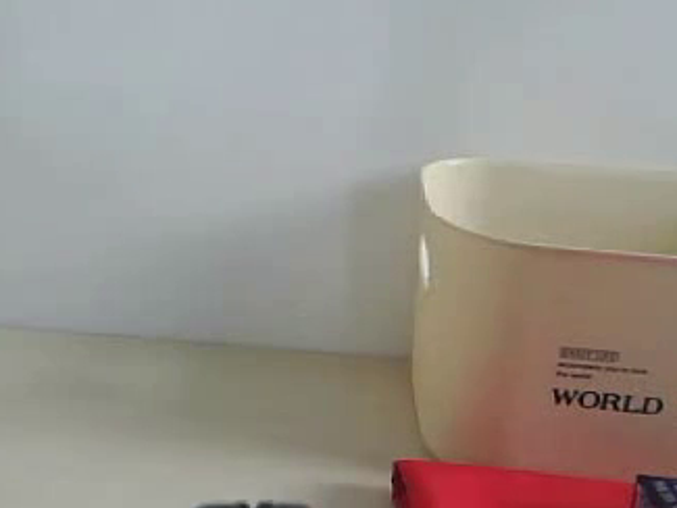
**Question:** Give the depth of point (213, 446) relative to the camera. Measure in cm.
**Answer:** About 55.2 centimetres

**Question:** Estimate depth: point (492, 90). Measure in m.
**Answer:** About 0.620 metres

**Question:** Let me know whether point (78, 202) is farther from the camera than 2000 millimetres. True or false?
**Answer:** False

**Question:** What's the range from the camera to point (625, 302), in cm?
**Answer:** About 51.5 centimetres

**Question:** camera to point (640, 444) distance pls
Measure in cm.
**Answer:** About 54.6 centimetres

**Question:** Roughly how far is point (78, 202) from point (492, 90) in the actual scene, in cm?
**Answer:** About 26.4 centimetres

